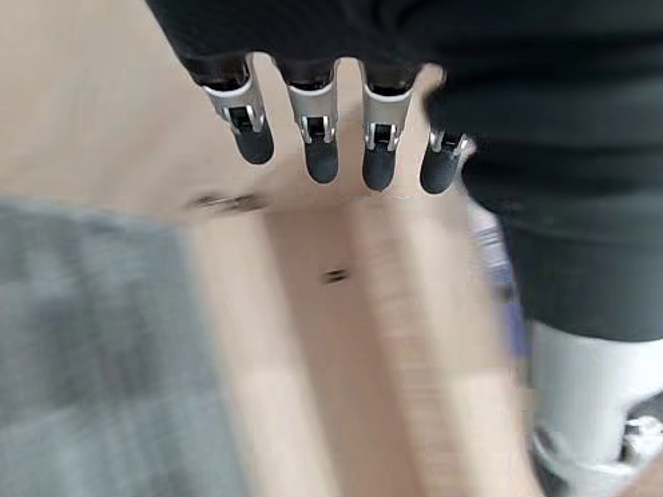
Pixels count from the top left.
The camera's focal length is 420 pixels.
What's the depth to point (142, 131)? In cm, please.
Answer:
approx. 44.7 cm
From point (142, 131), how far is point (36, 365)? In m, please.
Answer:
approx. 0.324 m
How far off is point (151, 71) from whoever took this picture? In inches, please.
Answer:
approx. 14.4 in
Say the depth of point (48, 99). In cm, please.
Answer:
approx. 39.1 cm
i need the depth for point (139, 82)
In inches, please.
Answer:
approx. 14.9 in
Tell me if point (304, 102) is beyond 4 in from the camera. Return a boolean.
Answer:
true
